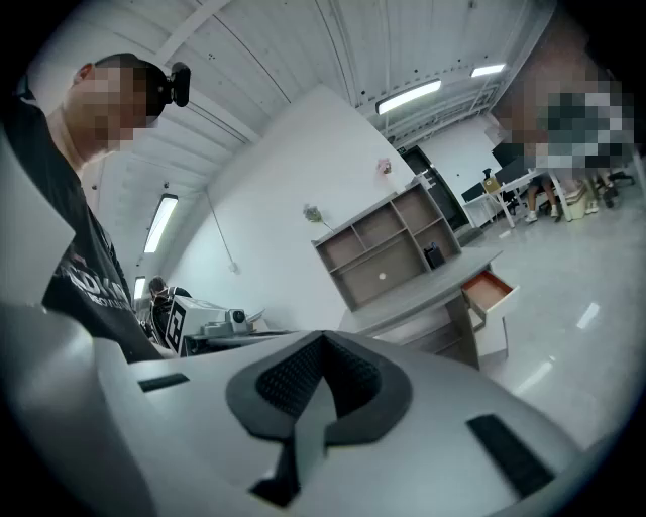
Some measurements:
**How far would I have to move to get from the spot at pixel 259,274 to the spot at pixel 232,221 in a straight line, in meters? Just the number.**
0.66

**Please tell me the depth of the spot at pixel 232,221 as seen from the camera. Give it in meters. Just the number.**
1.50

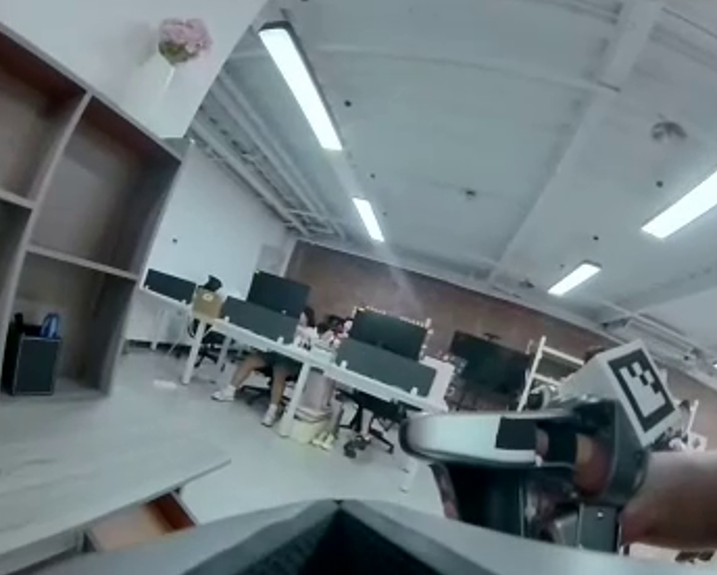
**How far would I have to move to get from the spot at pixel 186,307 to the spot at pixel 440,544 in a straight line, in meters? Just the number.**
3.15

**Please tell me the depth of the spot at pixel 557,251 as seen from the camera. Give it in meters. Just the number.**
3.32

